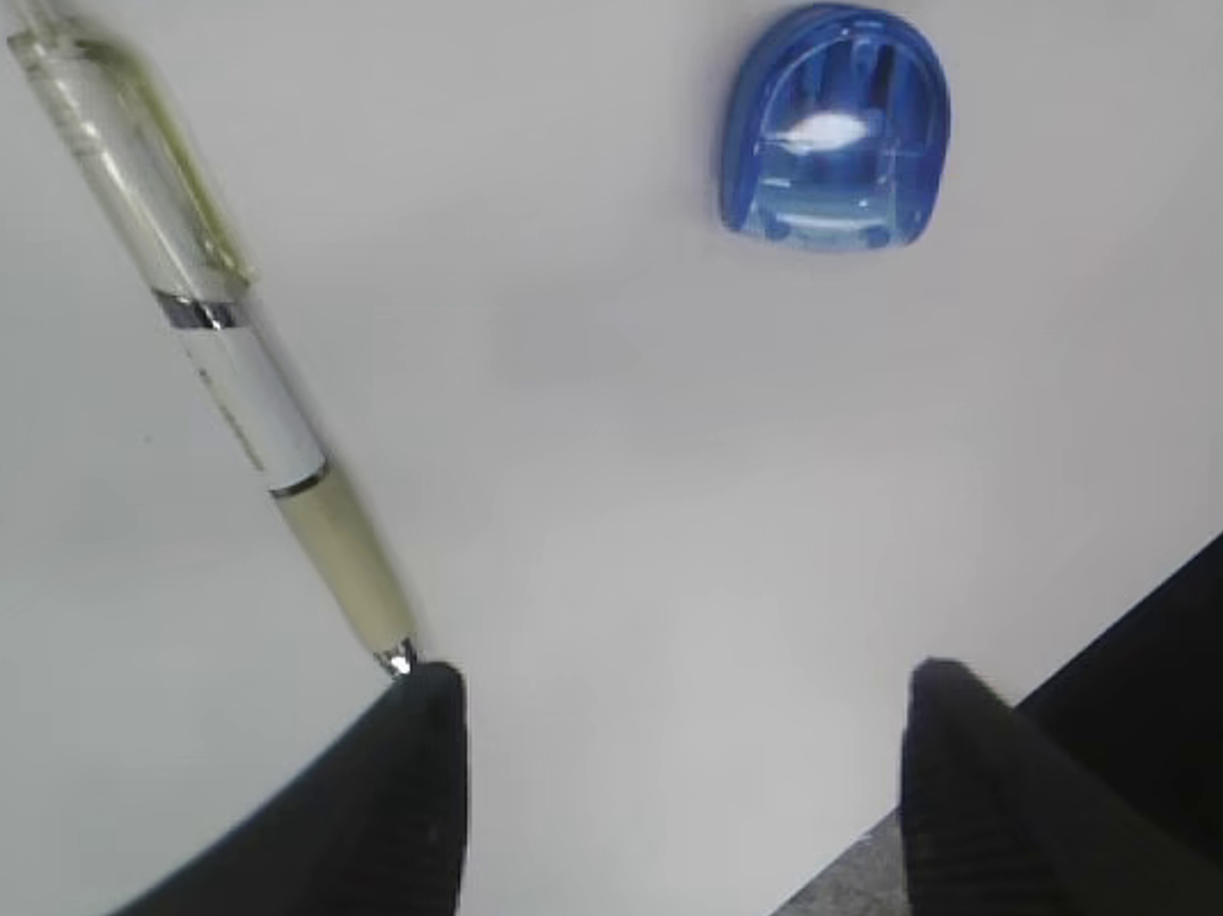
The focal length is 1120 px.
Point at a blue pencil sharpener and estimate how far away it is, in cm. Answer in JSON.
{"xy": [832, 129], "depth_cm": 18.6}
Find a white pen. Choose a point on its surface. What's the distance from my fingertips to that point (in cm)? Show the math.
Where the fingertips would meet: at (688, 745), depth ≈ 12.0 cm
White pen: at (207, 340), depth ≈ 19.4 cm
Forward = object depth - fingertip depth = 19.4 - 12.0 = 7.4 cm
Right of the fingertips ≈ -8.1 cm
Down from the fingertips ≈ -5.0 cm
Distance = sqrt(forward^2 + right^2 + down^2) = sqrt(7.4^2 + (-8.1)^2 + (-5.0)^2) = 12.1 cm
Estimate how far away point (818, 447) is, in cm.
22.7
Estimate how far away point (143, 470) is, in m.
0.210
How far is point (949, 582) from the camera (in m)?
0.245
